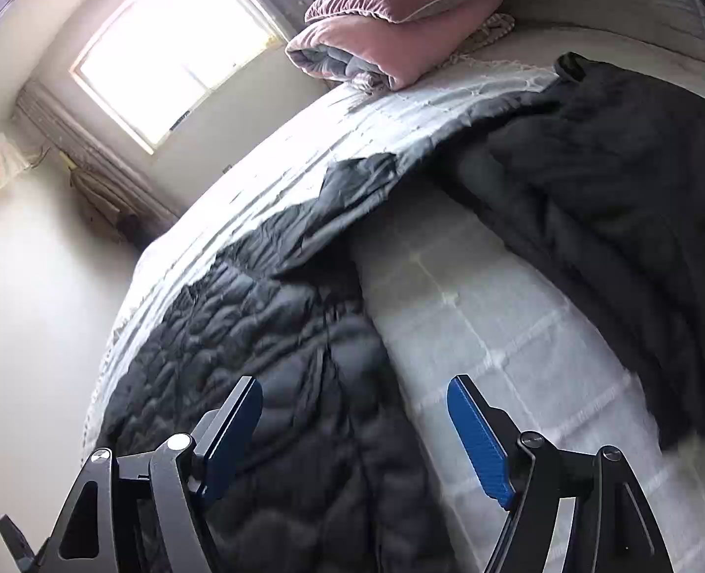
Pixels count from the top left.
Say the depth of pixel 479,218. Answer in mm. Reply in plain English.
Somewhere near 274 millimeters.
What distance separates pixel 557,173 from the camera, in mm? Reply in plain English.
It's about 157 millimeters away.
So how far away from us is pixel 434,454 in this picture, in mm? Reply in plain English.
181 millimeters, roughly.
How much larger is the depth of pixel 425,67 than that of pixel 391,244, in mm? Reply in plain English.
314 millimeters, approximately.
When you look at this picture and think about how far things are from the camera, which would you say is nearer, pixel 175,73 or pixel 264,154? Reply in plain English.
Pixel 264,154.
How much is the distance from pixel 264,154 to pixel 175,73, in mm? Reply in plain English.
Around 1820 millimeters, point to point.
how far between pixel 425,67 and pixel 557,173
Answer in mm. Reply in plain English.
Roughly 715 millimeters in a straight line.
